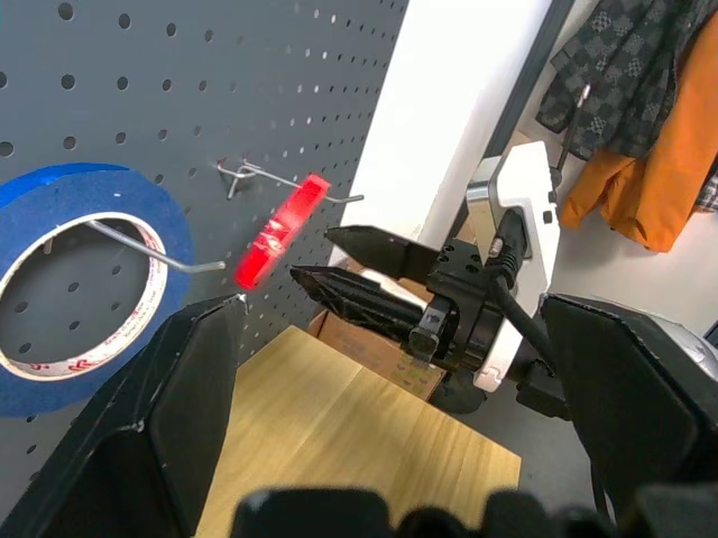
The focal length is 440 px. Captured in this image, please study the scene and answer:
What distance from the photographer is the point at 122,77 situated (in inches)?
7.73

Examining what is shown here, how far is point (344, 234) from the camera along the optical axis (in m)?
0.270

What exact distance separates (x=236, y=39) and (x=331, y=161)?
7.52 inches

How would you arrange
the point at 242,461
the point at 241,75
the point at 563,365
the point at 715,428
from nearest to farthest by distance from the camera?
the point at 715,428, the point at 563,365, the point at 241,75, the point at 242,461

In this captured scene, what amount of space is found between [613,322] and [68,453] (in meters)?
0.089

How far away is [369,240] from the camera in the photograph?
0.870ft

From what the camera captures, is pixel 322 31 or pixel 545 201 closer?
pixel 545 201

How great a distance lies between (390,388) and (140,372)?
0.420 metres

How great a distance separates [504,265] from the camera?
0.174 m

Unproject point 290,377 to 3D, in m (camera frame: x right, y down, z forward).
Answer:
(-0.068, 0.105, 0.438)

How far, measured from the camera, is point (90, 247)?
0.198 metres

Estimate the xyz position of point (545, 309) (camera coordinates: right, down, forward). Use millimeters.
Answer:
(46, 10, 108)

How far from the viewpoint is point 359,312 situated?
0.230 metres

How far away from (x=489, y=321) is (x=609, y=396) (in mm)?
125

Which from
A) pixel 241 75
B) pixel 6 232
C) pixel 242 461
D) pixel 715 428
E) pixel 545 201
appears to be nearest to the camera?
pixel 715 428

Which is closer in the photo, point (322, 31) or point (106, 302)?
point (106, 302)

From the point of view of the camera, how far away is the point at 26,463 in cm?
21.3

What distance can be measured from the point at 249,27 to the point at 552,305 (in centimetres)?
23.2

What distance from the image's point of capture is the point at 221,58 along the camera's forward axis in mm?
242

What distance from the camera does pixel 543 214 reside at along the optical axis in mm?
192

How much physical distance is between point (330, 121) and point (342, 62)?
0.052 m

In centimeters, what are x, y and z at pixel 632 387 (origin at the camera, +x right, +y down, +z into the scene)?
(4.6, 1.9, 7.3)

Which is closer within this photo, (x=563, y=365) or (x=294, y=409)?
(x=563, y=365)
